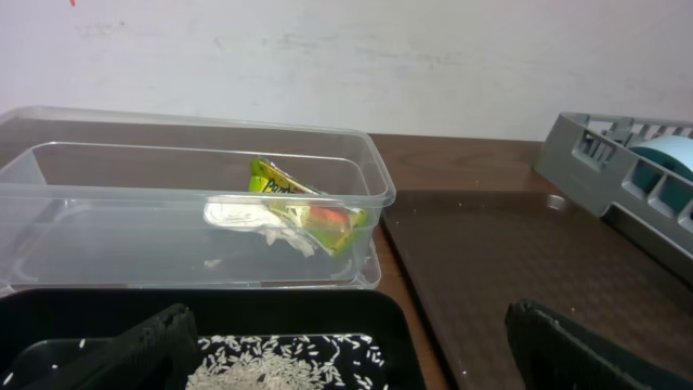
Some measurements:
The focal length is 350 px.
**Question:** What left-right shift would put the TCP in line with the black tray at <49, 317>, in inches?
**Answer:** For the black tray at <49, 317>: 7.9 inches left.

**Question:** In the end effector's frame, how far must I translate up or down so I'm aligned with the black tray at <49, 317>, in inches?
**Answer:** Move 4.1 inches down.

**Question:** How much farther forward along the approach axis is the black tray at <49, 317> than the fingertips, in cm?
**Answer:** Around 10.2 centimetres to go.

